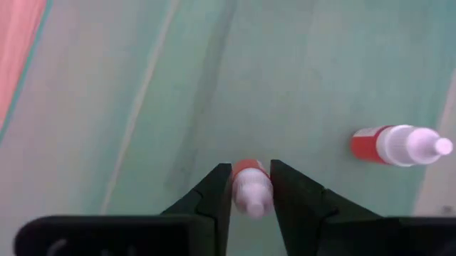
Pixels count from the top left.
Give the straight-line distance between the small bottle at (251, 177) and the tool tip. Give it in inches.
approx 0.7 inches
